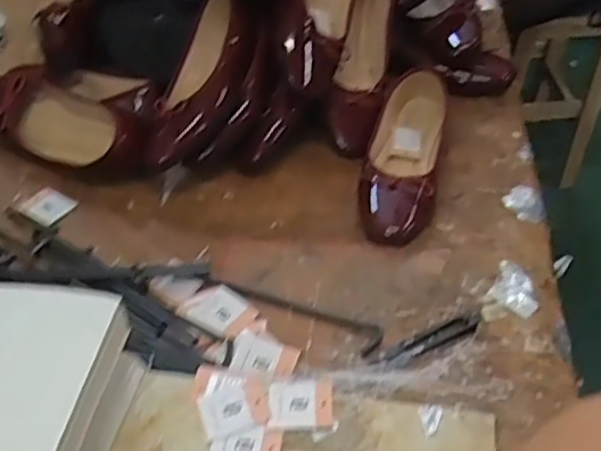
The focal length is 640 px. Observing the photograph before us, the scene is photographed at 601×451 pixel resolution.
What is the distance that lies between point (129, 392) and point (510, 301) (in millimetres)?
333

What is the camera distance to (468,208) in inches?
26.20

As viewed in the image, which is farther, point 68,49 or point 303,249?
point 68,49

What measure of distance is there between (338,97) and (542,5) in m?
0.833

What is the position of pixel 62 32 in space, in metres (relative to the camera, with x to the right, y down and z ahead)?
(-0.302, -0.244, 0.816)

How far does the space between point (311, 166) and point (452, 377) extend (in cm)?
29.9

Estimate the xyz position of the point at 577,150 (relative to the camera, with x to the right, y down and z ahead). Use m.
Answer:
(0.686, -0.185, 1.596)

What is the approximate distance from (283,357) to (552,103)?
1253 millimetres

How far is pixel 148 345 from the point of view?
0.544 metres

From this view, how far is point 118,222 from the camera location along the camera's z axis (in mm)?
663

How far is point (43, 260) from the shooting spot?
2.066ft

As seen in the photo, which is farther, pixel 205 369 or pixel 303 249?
pixel 303 249

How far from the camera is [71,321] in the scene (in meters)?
0.478

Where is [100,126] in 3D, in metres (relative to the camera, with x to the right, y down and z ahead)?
(-0.222, -0.109, 0.716)

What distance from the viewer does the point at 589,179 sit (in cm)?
176.2

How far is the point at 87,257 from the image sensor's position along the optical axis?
0.630 meters

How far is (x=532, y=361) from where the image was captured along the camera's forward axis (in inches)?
20.66

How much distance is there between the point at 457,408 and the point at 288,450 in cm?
13.2

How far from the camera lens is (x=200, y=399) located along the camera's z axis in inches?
19.76

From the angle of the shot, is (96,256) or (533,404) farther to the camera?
(96,256)

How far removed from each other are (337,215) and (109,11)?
1.320ft

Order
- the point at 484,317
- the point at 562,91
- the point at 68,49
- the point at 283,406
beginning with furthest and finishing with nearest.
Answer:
the point at 562,91, the point at 68,49, the point at 484,317, the point at 283,406

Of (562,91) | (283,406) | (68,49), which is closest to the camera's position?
(283,406)
